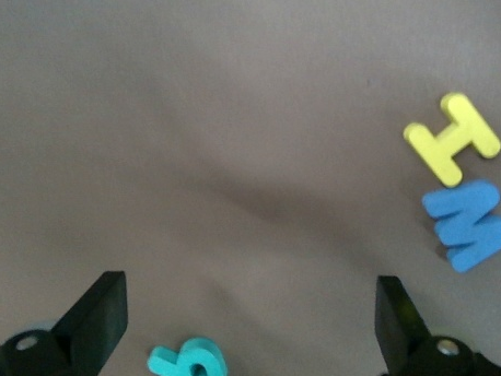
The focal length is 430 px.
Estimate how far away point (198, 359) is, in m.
0.203
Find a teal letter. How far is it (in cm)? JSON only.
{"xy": [188, 363], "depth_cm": 20.4}
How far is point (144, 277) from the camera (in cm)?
20.3
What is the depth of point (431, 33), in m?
0.179
